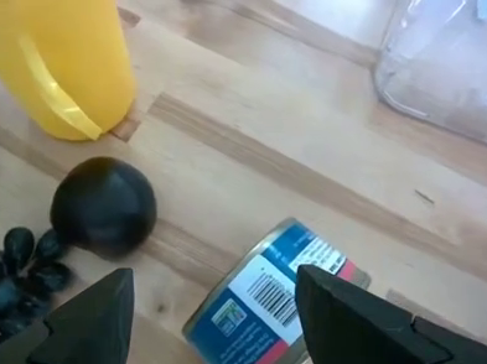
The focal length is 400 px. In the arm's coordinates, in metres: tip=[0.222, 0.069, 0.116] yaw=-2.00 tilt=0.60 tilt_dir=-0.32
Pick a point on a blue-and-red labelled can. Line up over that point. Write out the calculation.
Blue-and-red labelled can: at (243, 329)
Where the gripper would land: (221, 297)
Offset right in the picture: about 0.009 m
Offset up in the picture: about -0.013 m
Picture right, in the arm's axes = (cos(yaw), sin(yaw)) = (cos(-2.00), sin(-2.00)) = (-0.416, -0.909)
Picture up, in the arm's axes = (-sin(yaw), cos(yaw)) = (0.909, -0.416)
Move = offset right * picture right + offset up * picture up = 0.009 * (-0.416, -0.909) + (-0.013) * (0.909, -0.416) = (-0.016, -0.003) m
Target = tip + move = (0.222, 0.069) + (-0.016, -0.003) = (0.206, 0.066) m
Length of the move = sqrt((-0.016)^2 + (-0.003)^2) = 0.016 m
Lined up already (within 0.02 m)? 0.016 < 0.02, so yes
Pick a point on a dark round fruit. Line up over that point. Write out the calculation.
Dark round fruit: at (103, 211)
Where the gripper would land: (221, 297)
Offset right in the picture: about -0.057 m
Offset up in the picture: about 0.043 m
Picture right, in the arm's axes = (cos(yaw), sin(yaw)) = (cos(-2.00), sin(-2.00)) = (-0.416, -0.909)
Picture up, in the arm's axes = (-sin(yaw), cos(yaw)) = (0.909, -0.416)
Move = offset right * picture right + offset up * picture up = -0.057 * (-0.416, -0.909) + 0.043 * (0.909, -0.416) = (0.063, 0.034) m
Target = tip + move = (0.222, 0.069) + (0.063, 0.034) = (0.285, 0.103) m
Length of the move = sqrt(0.063^2 + 0.034^2) = 0.072 m
Lined up already (within 0.02 m)? 0.072 >= 0.02, so no
